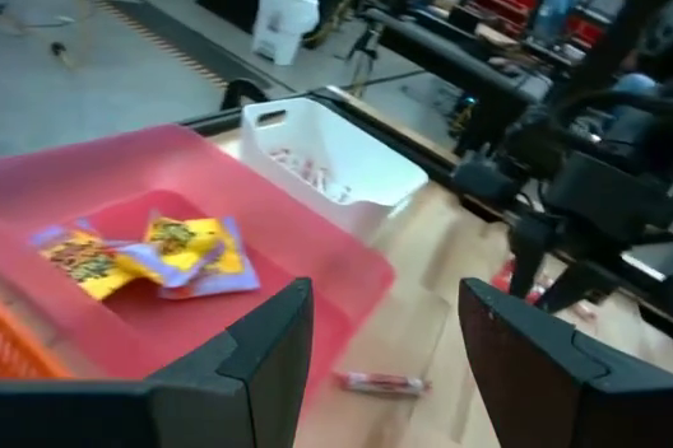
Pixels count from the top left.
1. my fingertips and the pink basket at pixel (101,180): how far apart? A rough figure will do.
33 cm
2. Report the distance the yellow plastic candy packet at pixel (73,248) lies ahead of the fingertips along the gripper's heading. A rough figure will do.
18 cm
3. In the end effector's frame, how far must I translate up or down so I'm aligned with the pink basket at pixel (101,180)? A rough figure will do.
3 cm down
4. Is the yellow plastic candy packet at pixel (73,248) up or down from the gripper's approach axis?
down
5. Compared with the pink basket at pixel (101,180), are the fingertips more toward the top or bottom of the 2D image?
bottom
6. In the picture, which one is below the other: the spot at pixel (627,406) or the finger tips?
the spot at pixel (627,406)
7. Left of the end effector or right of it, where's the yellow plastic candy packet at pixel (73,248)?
left
